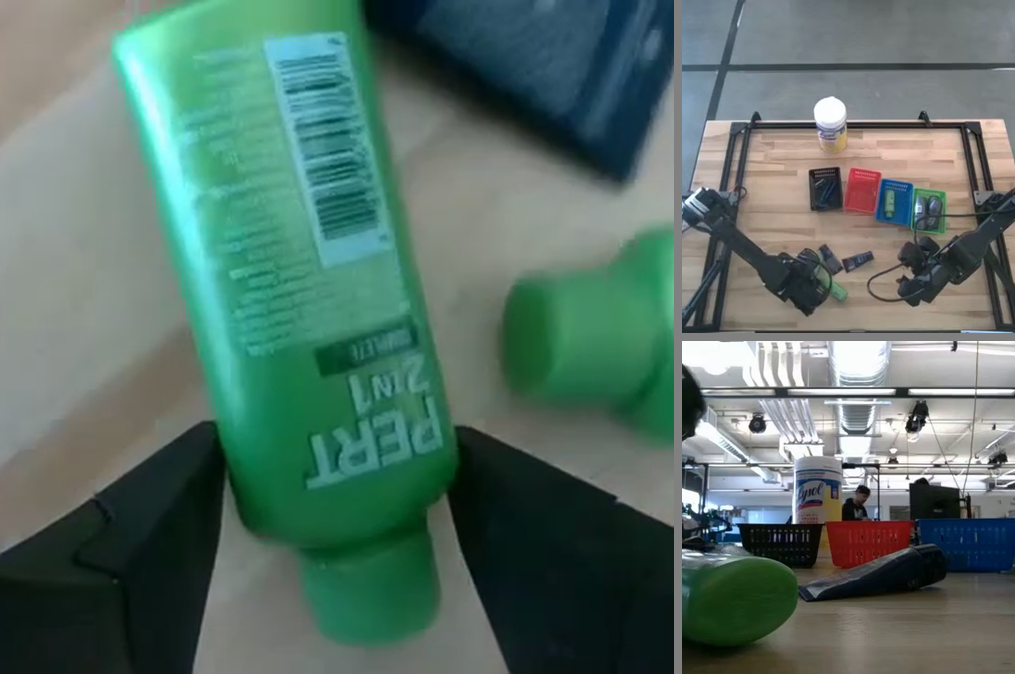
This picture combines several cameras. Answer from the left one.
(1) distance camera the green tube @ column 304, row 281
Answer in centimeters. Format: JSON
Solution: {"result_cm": 8.3}
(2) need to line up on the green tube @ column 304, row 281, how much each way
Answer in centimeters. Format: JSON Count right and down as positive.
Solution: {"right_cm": -0.7, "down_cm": -3.5}
